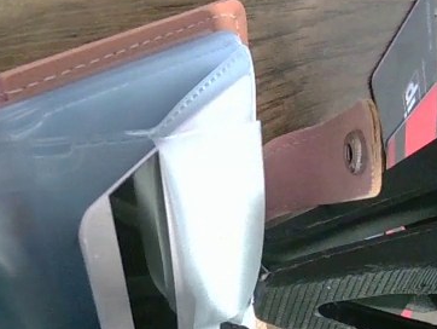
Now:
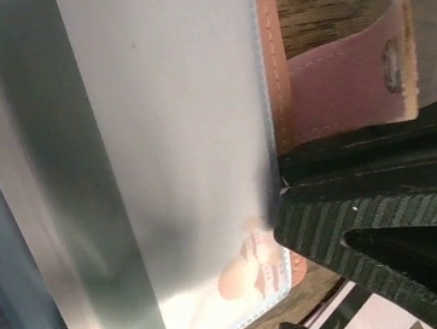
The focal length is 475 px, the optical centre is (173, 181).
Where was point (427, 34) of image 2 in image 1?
[349, 97]
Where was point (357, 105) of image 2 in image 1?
[321, 184]
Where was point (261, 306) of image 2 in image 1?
out of view
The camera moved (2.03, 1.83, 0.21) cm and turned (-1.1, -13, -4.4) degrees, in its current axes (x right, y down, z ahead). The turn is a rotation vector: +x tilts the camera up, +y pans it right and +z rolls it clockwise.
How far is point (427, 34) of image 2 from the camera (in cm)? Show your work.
In image 1: (349, 97)
Lens distortion: small
Without the rotation = (349, 97) rotated by (1.1, 13, 4.4) degrees = (494, 97)
Shift in x = 494 − 427 = 67 px
Pixels from centre = 494 − 173 = 321 px
Depth = (focal length × move right − pixels from centre × move ahead) / shift = (475 × 2.03 − 321 × 0.21) / 67 = (964.25 − 67.41) / 67 = 896.84 / 67 = 13.4 cm
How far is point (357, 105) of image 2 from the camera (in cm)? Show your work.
In image 1: (321, 184)
Lens distortion: small
Without the rotation = (321, 184) rotated by (1.1, 13, 4.4) degrees = (450, 192)
Shift in x = 450 − 357 = 93 px
Pixels from centre = 450 − 173 = 277 px
Depth = (focal length × move right − pixels from centre × move ahead) / shift = (475 × 2.03 − 277 × 0.21) / 93 = (964.25 − 58.17) / 93 = 906.08 / 93 = 9.7 cm
